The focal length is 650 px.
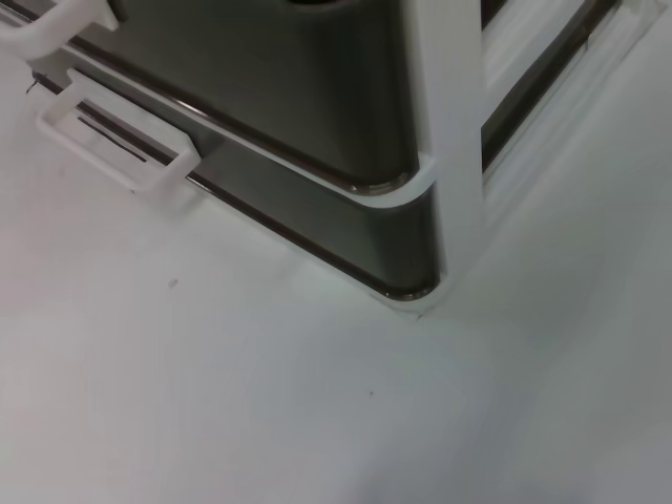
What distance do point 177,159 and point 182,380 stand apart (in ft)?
0.348

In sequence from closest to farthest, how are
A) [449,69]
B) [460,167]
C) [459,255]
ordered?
[449,69] < [460,167] < [459,255]

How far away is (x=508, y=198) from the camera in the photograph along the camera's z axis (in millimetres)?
317

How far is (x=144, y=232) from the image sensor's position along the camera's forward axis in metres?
0.348

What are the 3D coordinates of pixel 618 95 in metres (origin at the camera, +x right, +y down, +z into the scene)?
(0.152, -0.076, 0.333)

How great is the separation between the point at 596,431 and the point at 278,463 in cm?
13.7

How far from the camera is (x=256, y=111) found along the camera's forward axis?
225 millimetres

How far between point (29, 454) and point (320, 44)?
250mm

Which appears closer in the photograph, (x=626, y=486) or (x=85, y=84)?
(x=626, y=486)

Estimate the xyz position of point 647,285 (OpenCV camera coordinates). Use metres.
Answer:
(0.147, 0.018, 0.296)

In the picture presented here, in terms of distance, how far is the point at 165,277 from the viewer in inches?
13.19

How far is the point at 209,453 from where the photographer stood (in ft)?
0.983

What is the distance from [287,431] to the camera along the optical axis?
29.8 cm

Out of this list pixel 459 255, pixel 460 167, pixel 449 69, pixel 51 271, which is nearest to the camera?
pixel 449 69

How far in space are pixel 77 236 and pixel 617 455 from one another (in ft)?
0.927

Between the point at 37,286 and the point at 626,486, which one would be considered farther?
the point at 37,286

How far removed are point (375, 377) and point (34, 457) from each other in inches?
6.54

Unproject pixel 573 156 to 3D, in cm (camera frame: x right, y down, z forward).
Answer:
(12.6, -4.4, 32.4)

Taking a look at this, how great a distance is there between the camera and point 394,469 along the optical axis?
28.4 cm

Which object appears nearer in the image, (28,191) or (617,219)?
(617,219)

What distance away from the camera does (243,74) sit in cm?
20.8

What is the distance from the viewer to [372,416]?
0.294m

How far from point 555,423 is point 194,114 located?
19.8 cm
